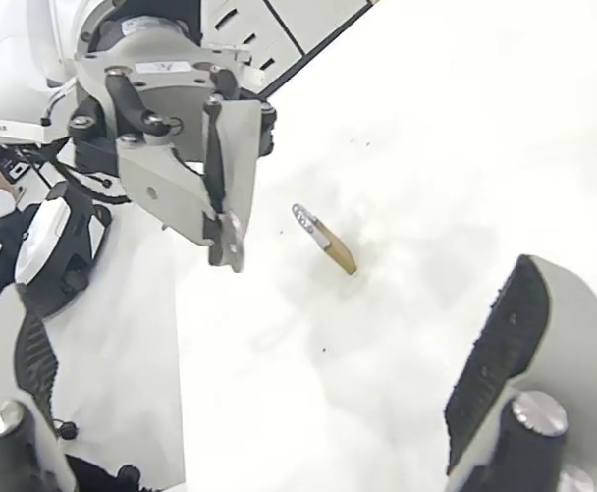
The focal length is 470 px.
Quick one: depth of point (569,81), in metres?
0.342 m

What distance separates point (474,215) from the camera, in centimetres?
32.8 cm

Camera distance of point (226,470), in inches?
13.1 in

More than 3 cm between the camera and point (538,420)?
yes

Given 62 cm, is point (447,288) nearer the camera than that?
yes

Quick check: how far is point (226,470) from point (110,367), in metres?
1.803 m

